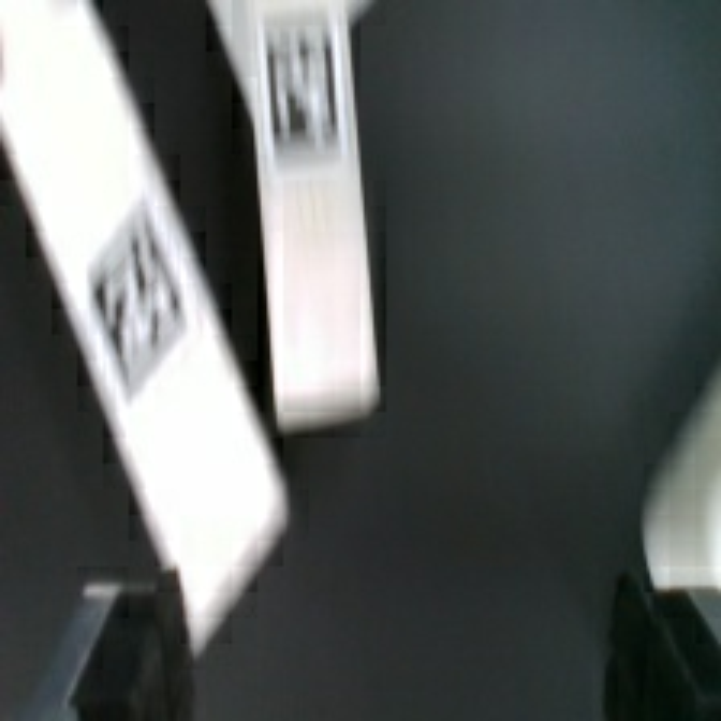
[INFO] real distance the surface at (x=320, y=552) to the surface at (x=687, y=162): 16.5 cm
[INFO] real distance the surface at (x=468, y=259) to the surface at (x=37, y=101): 14.3 cm
[INFO] real distance the surface at (x=24, y=46) to the surface at (x=490, y=65): 15.6 cm
[INFO] distance from camera to the surface at (x=37, y=101): 15.1 cm
[INFO] estimated depth of the surface at (x=687, y=162): 20.0 cm
